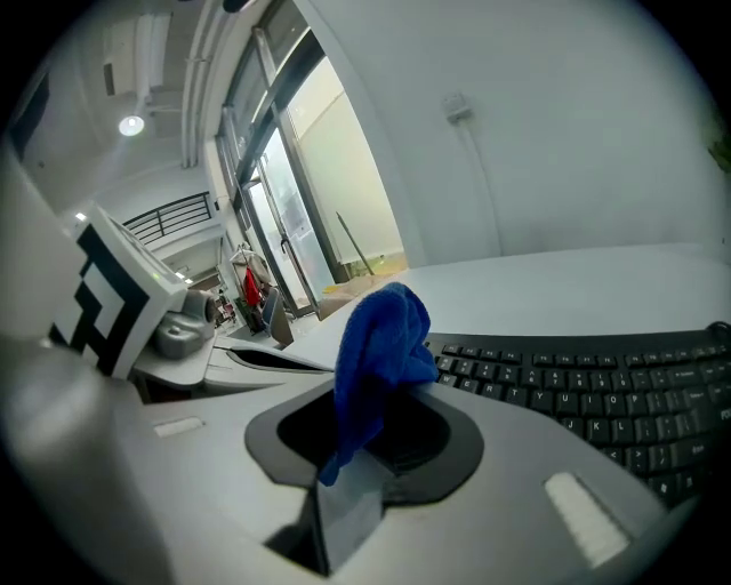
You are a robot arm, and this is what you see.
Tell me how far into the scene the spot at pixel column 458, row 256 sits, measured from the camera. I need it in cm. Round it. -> 62 cm.
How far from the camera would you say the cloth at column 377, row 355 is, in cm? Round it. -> 8 cm.
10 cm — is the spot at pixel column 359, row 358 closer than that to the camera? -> Yes.
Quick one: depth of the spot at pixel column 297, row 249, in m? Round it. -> 2.03 m.
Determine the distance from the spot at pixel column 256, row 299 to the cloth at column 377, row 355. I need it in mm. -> 3167 mm.
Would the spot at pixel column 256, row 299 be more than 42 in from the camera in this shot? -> Yes.
